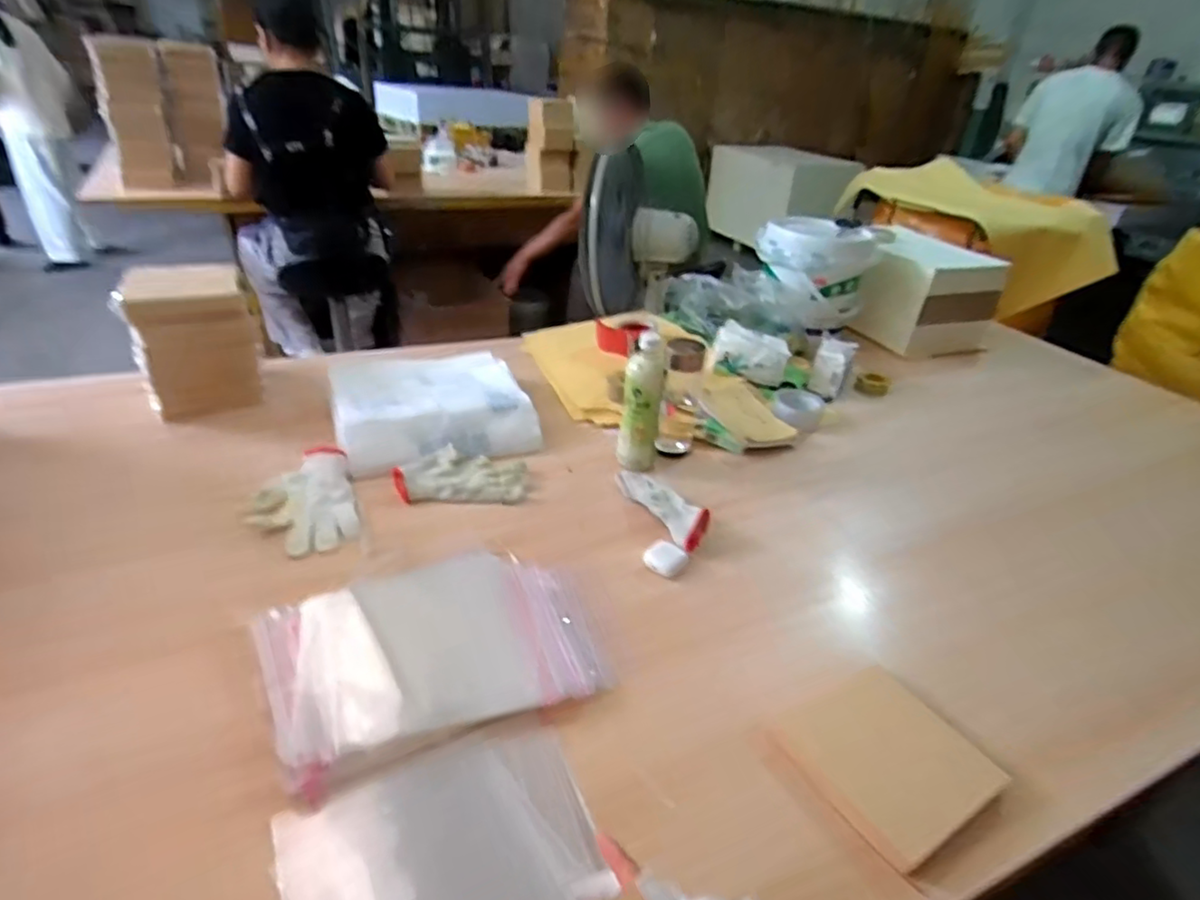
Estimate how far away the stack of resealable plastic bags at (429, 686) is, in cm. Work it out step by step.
Endpoints: (270, 716), (580, 598)
True size ≈ 35.1 cm
Apparent size = sqrt((580 - 270)^2 + (716 - 598)^2) = 332 px
Focal length ≈ 640 px
Depth = focal length * true size / apparent size = 640 * 35.1 / 332 = 67.7 cm
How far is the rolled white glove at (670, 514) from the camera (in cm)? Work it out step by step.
Endpoints: (616, 478), (706, 532)
True size ≈ 15.0 cm
Apparent size = sqrt((706 - 616)^2 + (532 - 478)^2) = 105 px
Depth = focal length * true size / apparent size = 640 * 15.0 / 105 = 91.4 cm
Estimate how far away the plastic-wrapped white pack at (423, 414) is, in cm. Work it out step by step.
Endpoints: (333, 423), (528, 395)
True size ≈ 33.4 cm
Apparent size = sqrt((528 - 333)^2 + (423 - 395)^2) = 197 px
Depth = focal length * true size / apparent size = 640 * 33.4 / 197 = 108.5 cm
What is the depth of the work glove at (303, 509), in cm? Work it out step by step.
Endpoints: (245, 518), (354, 491)
True size ≈ 15.1 cm
Apparent size = sqrt((354 - 245)^2 + (518 - 491)^2) = 112 px
Depth = focal length * true size / apparent size = 640 * 15.1 / 112 = 86.3 cm
